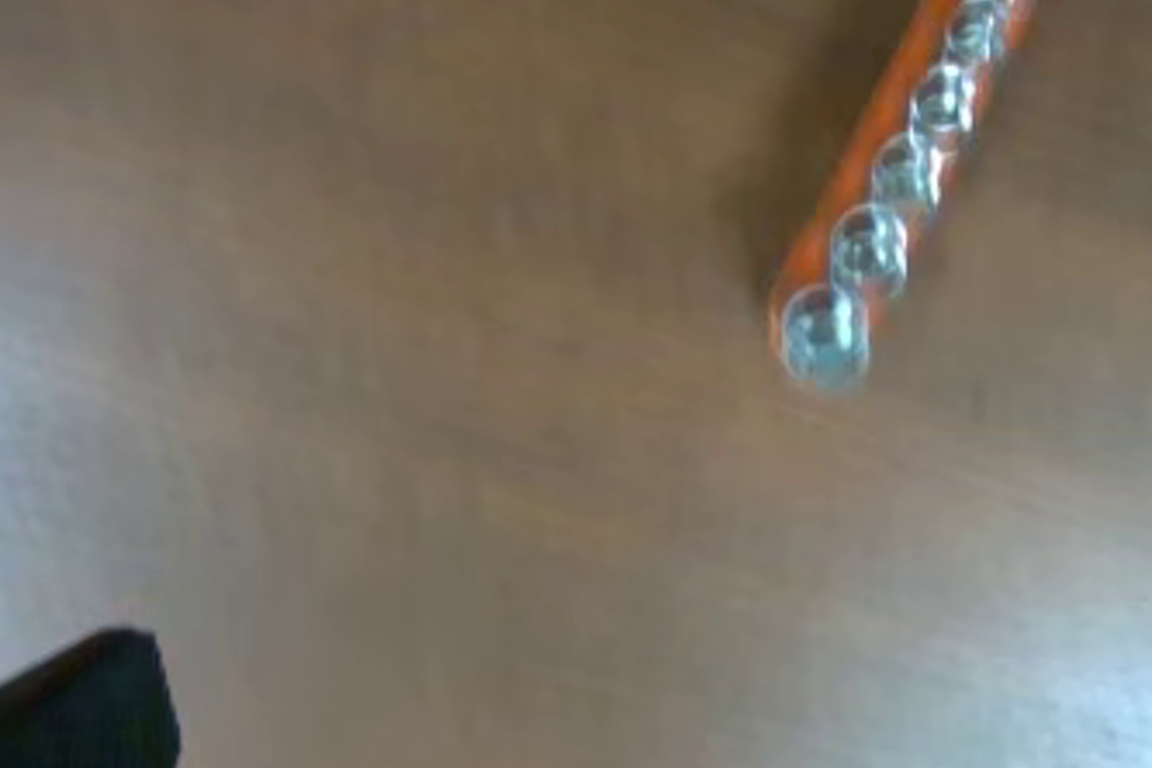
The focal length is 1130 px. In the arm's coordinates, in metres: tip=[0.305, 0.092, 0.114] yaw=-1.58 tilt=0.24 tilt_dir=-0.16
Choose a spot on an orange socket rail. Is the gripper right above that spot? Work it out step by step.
Orange socket rail: pixel (838, 281)
Going straight down, the gripper lands at: (681, 318)
Offset right in the image ≈ 0.027 m
Offset up in the image ≈ 0.011 m
Image right, in the arm's axes = (cos(yaw), sin(yaw)) = (cos(-1.58), sin(-1.58)) = (-0.009, -1.000)
Image up, in the arm's axes = (-sin(yaw), cos(yaw)) = (1.000, -0.009)
Move = offset right · image right + offset up · image up = 0.027 · (-0.009, -1.000) + 0.011 · (1.000, -0.009) = (0.011, -0.027) m
Goal = tip + move = (0.305, 0.092) + (0.011, -0.027) = (0.316, 0.065) m
Distance to move = √(0.011² + (-0.027)²) = 0.029 m
Lined up (within 0.02 m)? 0.029 ≥ 0.02, so no
